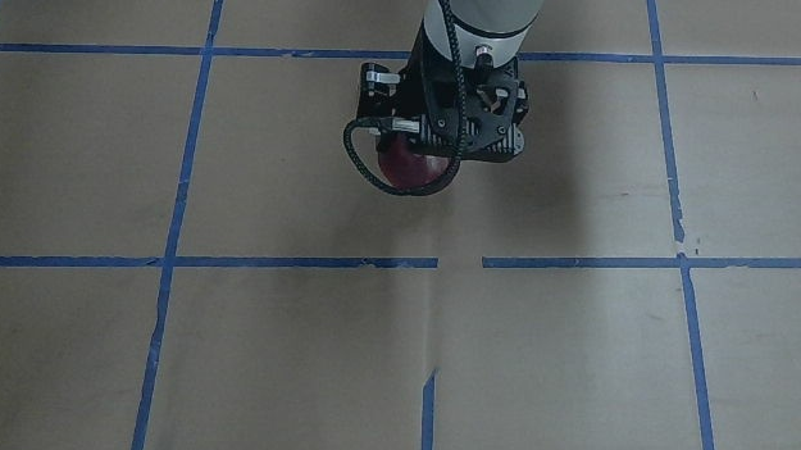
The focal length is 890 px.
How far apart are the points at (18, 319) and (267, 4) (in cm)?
40.4
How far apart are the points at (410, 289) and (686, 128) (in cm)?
33.4
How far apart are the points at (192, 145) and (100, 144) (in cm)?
9.2
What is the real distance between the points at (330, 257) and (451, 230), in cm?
11.9
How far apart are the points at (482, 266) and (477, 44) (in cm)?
29.3
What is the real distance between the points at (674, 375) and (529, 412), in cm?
13.6
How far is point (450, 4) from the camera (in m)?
0.61
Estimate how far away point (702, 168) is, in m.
0.92
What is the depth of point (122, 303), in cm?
82.0
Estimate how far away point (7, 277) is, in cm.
82.8
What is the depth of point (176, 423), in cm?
76.8
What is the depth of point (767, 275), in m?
0.86
